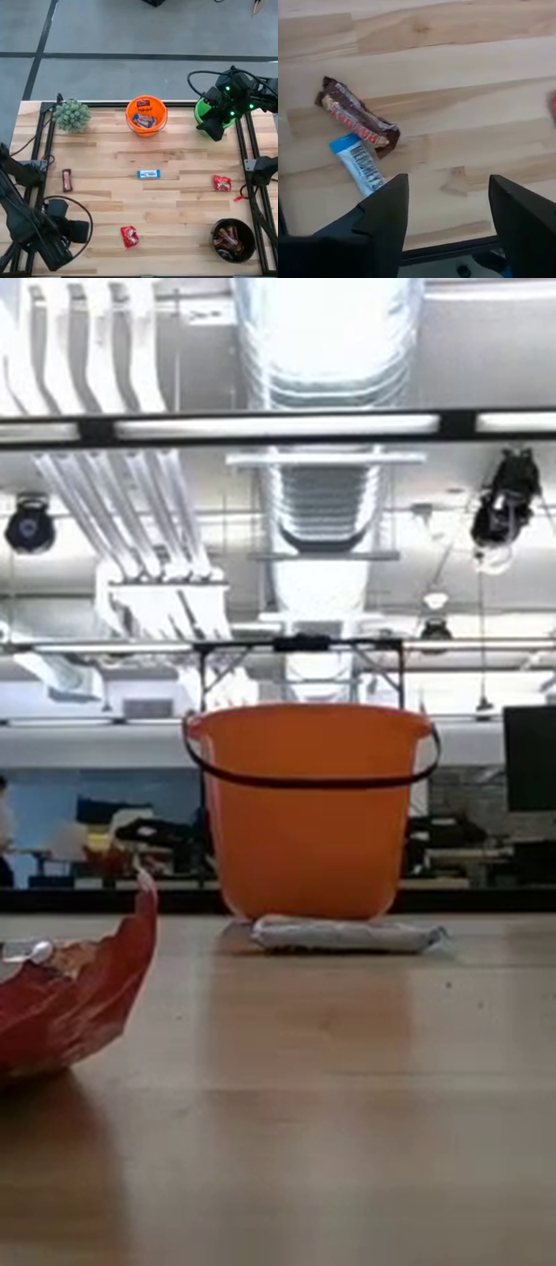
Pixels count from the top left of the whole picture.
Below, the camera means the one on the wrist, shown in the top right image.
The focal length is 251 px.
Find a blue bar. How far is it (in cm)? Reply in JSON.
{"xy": [357, 161], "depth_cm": 27.2}
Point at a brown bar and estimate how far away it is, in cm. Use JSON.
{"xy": [357, 123], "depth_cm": 25.3}
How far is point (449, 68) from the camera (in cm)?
27.3
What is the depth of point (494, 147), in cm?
29.8
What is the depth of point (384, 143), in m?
0.26
